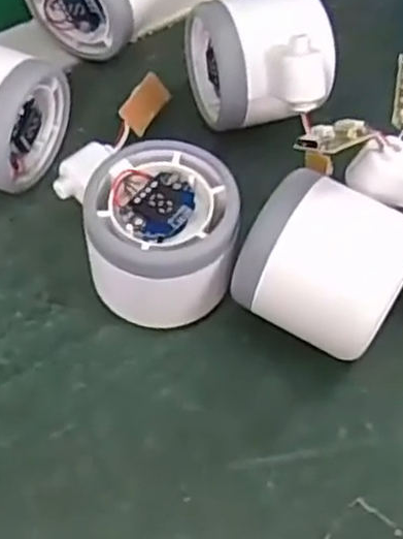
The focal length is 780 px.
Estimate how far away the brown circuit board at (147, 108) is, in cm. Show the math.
Edges: (161, 81), (127, 128)
Physical size ≈ 2.7 cm
Size in pixels = √((161 − 127)² + (128 − 81)²) = 58 px
Depth = focal length × physical size ÷ size in pixels = 780 × 2.7 ÷ 58 = 36.3 cm
